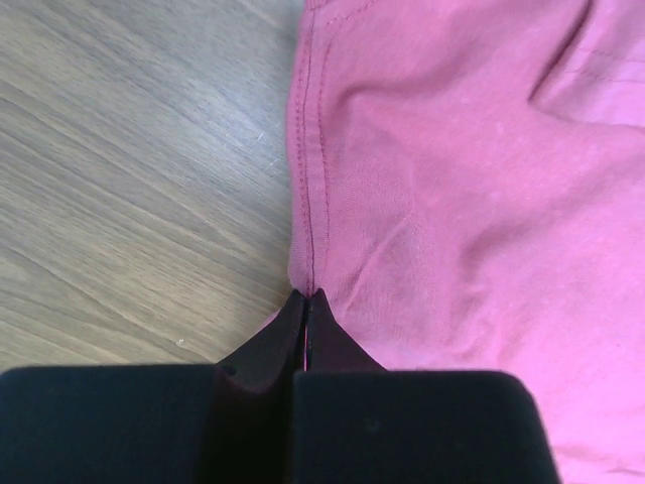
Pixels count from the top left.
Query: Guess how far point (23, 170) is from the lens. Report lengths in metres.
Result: Its depth is about 0.170 m.
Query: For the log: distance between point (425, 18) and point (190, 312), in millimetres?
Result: They're about 166 mm apart.
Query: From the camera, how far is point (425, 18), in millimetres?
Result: About 133 mm.
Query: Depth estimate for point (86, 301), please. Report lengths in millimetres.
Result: Somewhere near 203 mm.
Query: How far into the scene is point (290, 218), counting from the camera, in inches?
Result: Its depth is about 6.9 in.
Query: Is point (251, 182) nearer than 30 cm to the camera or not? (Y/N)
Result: Y
